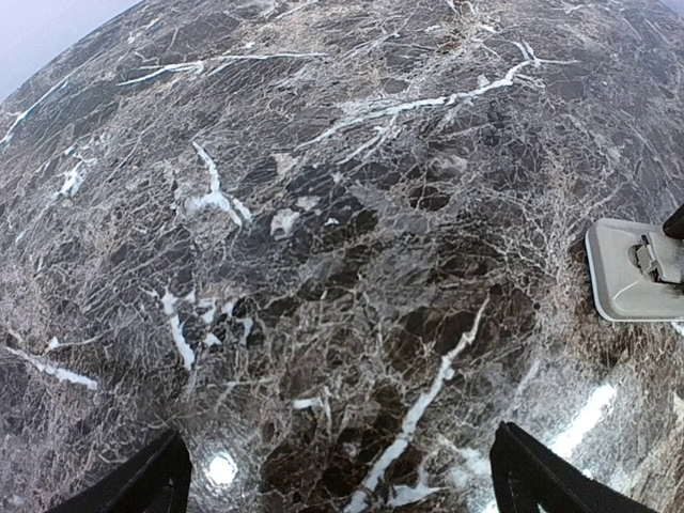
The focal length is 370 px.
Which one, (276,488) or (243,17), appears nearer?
(276,488)

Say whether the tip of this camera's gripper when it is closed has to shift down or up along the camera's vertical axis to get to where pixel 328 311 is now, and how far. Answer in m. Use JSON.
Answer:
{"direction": "up", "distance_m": 0.032}

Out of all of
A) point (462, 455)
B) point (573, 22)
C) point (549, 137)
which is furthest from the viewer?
point (573, 22)

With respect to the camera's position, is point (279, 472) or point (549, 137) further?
point (549, 137)

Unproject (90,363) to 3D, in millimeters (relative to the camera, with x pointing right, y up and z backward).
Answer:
(-121, -53, -150)

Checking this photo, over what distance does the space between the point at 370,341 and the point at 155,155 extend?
16.5cm

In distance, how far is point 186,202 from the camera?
0.182 m

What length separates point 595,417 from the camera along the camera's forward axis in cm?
12.1

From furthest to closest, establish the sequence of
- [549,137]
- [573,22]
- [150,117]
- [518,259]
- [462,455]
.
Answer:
1. [573,22]
2. [150,117]
3. [549,137]
4. [518,259]
5. [462,455]

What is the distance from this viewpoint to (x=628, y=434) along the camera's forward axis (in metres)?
0.114

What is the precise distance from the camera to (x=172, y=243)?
0.173 meters

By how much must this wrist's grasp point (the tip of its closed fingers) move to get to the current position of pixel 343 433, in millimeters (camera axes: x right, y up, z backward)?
(2, -14, -39)

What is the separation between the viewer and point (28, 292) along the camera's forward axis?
0.170m

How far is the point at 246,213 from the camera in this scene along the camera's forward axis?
0.176m

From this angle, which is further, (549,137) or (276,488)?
(549,137)

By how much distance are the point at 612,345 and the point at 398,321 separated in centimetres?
10.5

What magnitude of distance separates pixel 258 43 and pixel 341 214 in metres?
0.165

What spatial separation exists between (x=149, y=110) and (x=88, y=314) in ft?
0.472

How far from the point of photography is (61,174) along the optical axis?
20.5 cm

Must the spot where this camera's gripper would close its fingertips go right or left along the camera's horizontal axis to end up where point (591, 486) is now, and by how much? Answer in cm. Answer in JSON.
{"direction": "right", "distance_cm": 5.1}

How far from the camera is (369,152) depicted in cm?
18.4

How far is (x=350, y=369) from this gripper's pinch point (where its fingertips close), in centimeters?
5.1

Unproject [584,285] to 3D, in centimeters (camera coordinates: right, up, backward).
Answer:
(11.9, -1.3, -14.5)

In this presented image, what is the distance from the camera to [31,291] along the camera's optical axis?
170 mm

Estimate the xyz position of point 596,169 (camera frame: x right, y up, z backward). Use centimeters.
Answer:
(15.3, 5.1, -17.0)

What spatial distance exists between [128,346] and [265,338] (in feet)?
0.227

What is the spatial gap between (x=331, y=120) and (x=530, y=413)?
0.581ft
